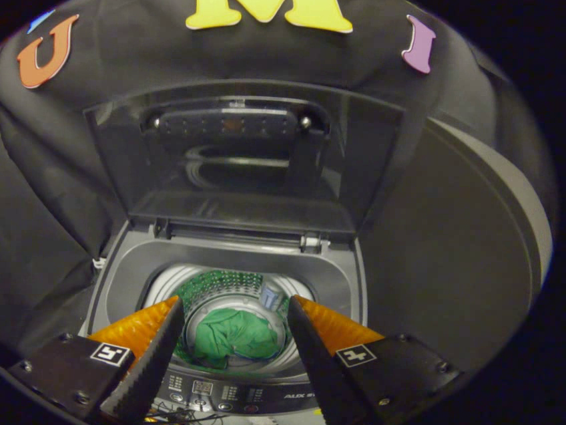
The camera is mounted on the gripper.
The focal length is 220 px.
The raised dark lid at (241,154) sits 20 cm from the camera.
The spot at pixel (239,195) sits 24 cm from the camera.
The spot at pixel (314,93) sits 16 cm from the camera.
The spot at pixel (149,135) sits 18 cm from the camera.
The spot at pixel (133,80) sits 34 cm from the camera.
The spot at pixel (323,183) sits 23 cm from the camera.
